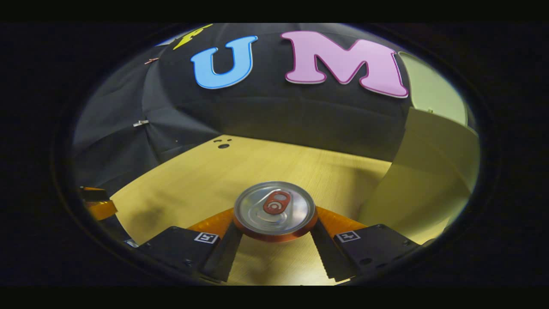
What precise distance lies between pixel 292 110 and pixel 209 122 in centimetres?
47.0

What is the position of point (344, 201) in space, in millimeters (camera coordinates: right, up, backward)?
(186, -127, -304)

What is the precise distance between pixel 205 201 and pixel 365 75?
2.014 feet

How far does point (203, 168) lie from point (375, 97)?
2.213 feet

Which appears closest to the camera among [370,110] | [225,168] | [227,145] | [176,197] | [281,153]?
[176,197]

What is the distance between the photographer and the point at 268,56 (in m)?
0.32

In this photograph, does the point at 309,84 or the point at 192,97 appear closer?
the point at 309,84

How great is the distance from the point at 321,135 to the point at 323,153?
0.10 metres

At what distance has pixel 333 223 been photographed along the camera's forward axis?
0.09 m

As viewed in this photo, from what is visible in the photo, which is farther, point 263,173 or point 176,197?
point 263,173

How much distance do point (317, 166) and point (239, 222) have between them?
0.43m

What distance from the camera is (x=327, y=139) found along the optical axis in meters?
0.53

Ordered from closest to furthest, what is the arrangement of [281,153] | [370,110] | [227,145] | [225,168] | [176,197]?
[176,197]
[370,110]
[225,168]
[281,153]
[227,145]

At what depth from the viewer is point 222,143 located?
2.386 feet

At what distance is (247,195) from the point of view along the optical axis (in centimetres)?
10.5

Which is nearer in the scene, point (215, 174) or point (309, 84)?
point (309, 84)

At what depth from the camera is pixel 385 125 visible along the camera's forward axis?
1.137 feet

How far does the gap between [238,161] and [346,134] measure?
45.0 cm

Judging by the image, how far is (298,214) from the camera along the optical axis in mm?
92

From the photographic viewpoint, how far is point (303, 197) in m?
0.10

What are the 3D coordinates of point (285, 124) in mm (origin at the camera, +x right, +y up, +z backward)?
(48, 163, -560)

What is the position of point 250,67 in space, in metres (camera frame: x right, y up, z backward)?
(-0.083, 0.367, -0.372)

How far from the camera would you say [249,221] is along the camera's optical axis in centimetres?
8.7
